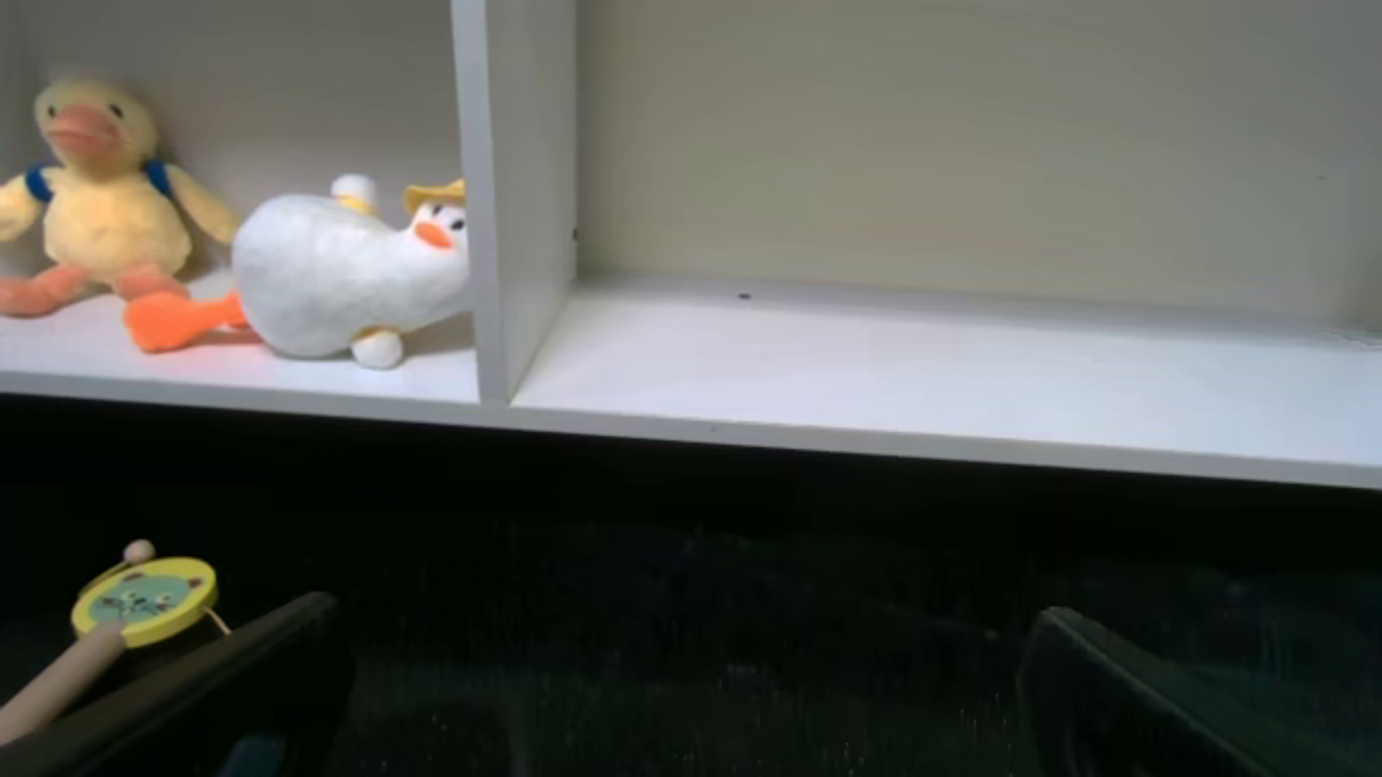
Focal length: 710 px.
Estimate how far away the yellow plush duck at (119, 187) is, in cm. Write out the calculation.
Real size ≈ 11.3 cm
Edge pixels: (119, 91), (119, 294)
Apparent size = 294 - 91 = 203 px
Distance = focal length * real size / apparent size = 710 * 11.3 / 203 = 39.5 cm
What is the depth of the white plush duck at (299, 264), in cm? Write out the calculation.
Real size ≈ 7.4 cm
Edge pixels: (294, 354), (304, 195)
Apparent size = sqrt((304 - 294)^2 + (354 - 195)^2) = 159 px
Distance = focal length * real size / apparent size = 710 * 7.4 / 159 = 33.0 cm
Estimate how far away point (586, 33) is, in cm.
41.5
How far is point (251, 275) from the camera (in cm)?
31.3
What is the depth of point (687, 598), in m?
0.34
